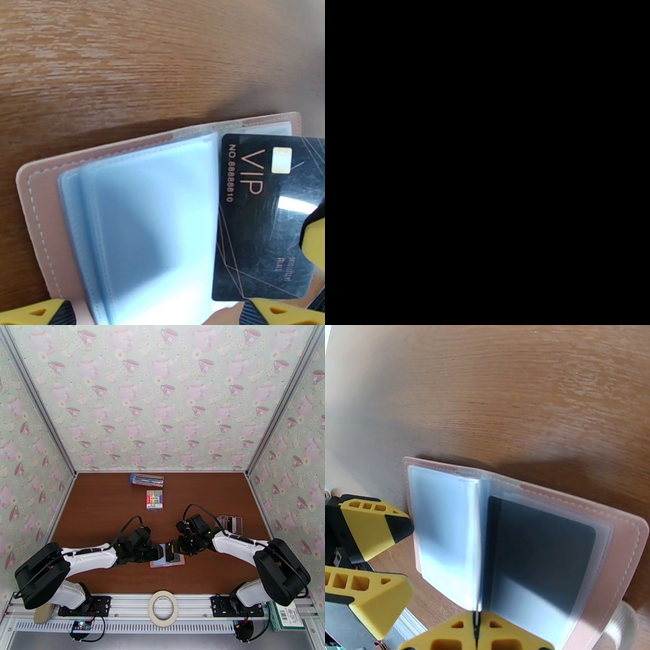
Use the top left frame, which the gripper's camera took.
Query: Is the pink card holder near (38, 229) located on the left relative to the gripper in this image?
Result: Yes.
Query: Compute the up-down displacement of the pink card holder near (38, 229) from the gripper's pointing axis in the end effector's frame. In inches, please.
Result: About 1.3in up.
